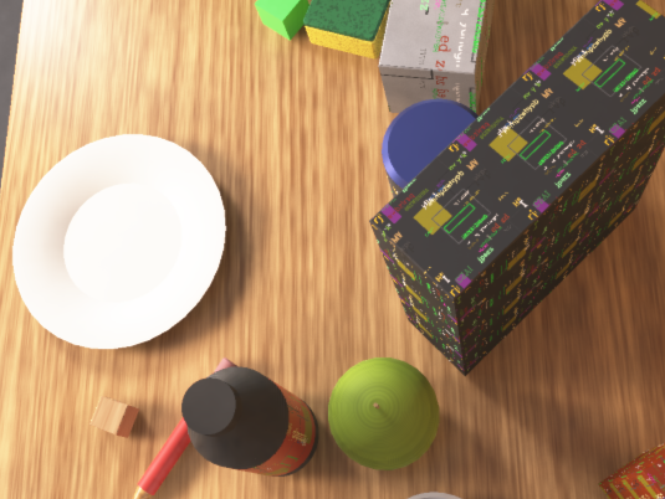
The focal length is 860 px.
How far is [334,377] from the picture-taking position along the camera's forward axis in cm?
61.5

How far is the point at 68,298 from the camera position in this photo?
65.9 centimetres

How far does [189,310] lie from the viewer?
2.077 ft

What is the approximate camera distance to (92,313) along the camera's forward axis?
2.137 ft

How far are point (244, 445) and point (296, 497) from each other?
0.439 ft

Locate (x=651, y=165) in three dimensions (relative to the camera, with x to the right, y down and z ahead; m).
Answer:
(0.193, -0.051, 0.527)

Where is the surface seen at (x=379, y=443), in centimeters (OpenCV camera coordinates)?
(2.9, 12.1, 53.6)

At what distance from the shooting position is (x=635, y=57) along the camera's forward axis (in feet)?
1.345

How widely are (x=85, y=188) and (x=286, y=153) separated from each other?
0.165 metres

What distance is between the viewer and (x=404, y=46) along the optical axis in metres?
0.600

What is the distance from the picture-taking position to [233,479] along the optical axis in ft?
1.989

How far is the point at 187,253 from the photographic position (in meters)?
0.655

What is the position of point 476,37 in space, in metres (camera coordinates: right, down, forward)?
(0.099, -0.145, 0.593)

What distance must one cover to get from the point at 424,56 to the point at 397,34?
0.027 meters

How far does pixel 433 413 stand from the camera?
0.549m
